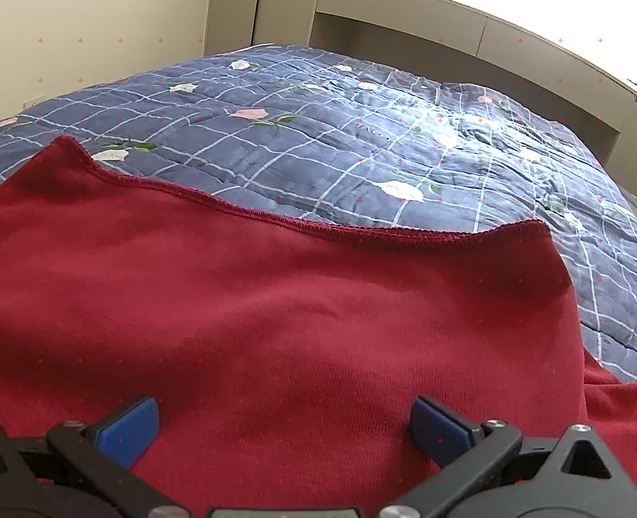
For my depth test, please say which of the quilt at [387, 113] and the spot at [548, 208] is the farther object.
Out of the quilt at [387, 113] and the spot at [548, 208], the one further from the camera is the quilt at [387, 113].
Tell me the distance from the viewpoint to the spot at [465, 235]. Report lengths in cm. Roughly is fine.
The spot at [465, 235] sits 25 centimetres from the camera.
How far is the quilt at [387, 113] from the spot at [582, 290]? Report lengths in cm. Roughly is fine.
The distance of the quilt at [387, 113] from the spot at [582, 290] is about 45 centimetres.
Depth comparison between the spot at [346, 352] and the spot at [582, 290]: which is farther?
Of the spot at [346, 352] and the spot at [582, 290], the one with the larger depth is the spot at [582, 290].
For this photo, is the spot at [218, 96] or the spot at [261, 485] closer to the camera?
Depth-wise, of the spot at [218, 96] and the spot at [261, 485], the nearer is the spot at [261, 485].
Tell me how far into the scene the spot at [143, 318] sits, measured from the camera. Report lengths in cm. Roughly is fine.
The estimated depth of the spot at [143, 318] from the camera is 18 centimetres.
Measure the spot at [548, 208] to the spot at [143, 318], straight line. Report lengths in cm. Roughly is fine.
In the real scene, the spot at [548, 208] and the spot at [143, 318] are separated by 48 centimetres, point to point.
